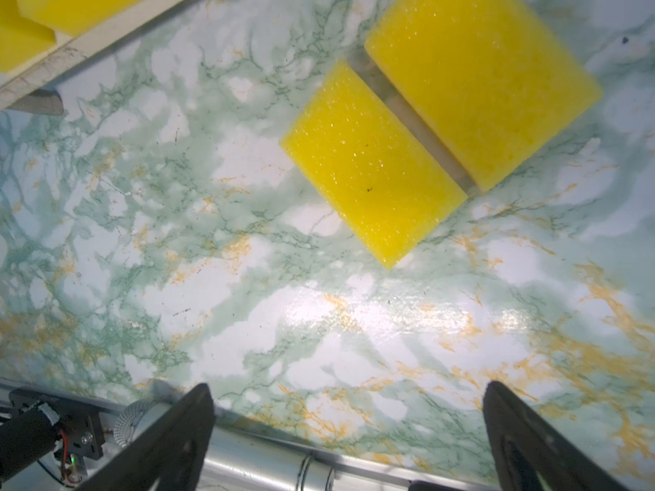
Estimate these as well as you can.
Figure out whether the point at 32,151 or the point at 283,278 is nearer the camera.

the point at 283,278

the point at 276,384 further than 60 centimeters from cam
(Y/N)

N

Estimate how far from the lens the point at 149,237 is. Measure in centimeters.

~30.2 centimeters

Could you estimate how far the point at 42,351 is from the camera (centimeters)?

~42.9 centimeters

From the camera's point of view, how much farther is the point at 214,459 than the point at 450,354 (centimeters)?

~7.8 centimeters

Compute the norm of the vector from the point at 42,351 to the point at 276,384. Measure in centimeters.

~38.8 centimeters

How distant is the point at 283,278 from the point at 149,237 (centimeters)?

~16.0 centimeters

